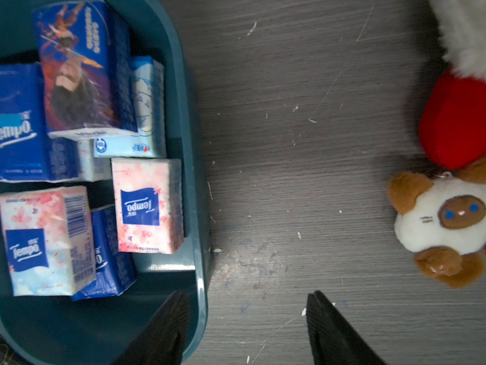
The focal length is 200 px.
Should the arm shift up or down, in the image from its camera, to be aimed at the box at (82, 32)? Answer in a sentence. -> Camera frame says up.
Estimate the left/right move needed to align the gripper with the box at (82, 32). Tell me briefly. -> Best guess: 10.7 cm to the left.
Up or down from the gripper's aim in the wrist cam: how far to the small brown-and-white cat plush? Tell me briefly. -> Should be 0.5 cm up.
How far away along the pointing direction is the box at (82, 32) from the gripper fingertips? Tell me briefly. -> 8.9 cm.
